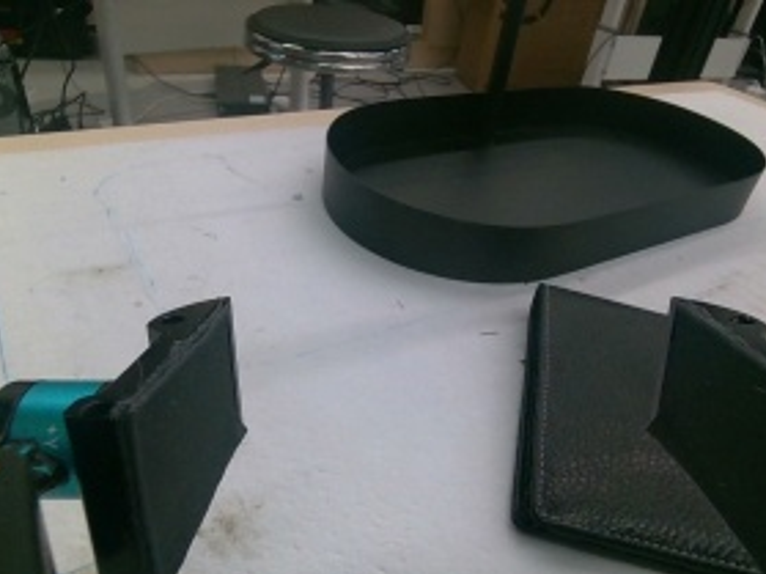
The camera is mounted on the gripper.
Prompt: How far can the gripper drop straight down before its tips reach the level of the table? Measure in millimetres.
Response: 73

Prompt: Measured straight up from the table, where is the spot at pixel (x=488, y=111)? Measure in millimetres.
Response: 24

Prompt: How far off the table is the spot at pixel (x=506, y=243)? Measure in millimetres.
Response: 21

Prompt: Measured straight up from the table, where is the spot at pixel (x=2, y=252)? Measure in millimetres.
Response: 0

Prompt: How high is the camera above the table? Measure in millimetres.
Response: 148

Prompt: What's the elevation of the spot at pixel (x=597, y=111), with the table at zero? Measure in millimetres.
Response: 18

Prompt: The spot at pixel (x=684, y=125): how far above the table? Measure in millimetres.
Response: 23

